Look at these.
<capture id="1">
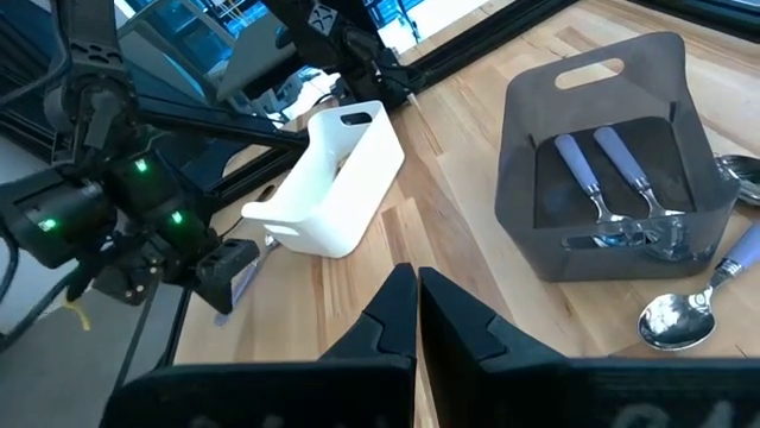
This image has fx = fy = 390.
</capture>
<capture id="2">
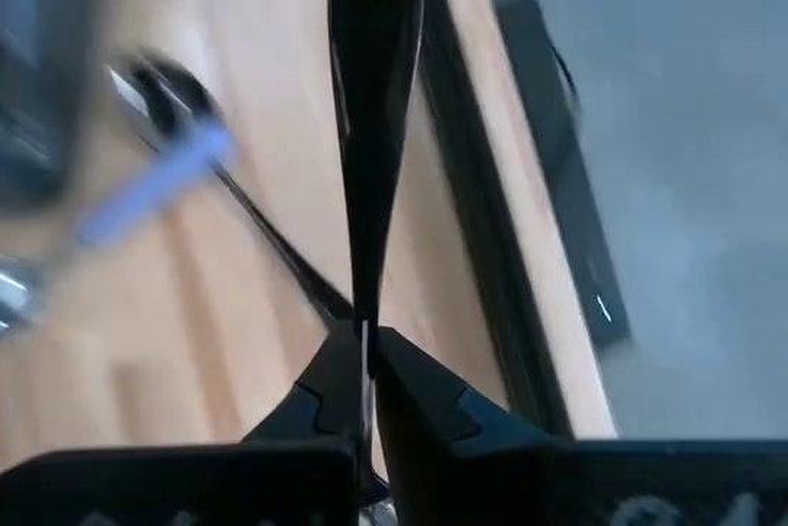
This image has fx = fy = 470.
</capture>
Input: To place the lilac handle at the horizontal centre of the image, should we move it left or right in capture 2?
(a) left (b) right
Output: b
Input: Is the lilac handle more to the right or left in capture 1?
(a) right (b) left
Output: a
